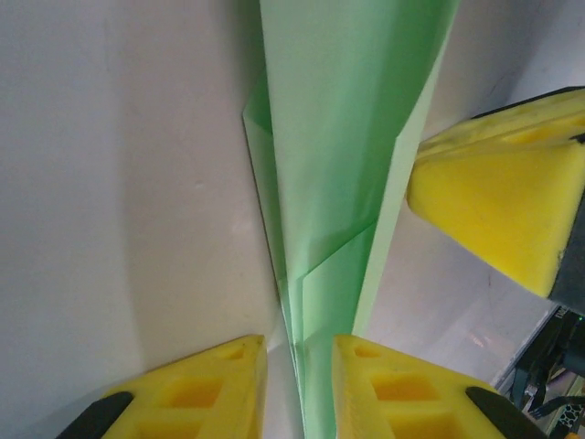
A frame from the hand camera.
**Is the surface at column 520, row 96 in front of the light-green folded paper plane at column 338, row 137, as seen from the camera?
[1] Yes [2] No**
[2]

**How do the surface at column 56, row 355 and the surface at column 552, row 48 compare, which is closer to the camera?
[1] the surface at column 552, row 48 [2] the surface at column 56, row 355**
[2]

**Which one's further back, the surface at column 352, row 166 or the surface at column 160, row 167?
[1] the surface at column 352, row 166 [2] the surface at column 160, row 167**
[1]

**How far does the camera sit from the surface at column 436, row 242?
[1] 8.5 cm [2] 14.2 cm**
[2]

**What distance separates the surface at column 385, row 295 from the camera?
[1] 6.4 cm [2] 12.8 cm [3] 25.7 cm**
[2]

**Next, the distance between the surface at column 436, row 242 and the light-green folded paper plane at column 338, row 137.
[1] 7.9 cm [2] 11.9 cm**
[1]

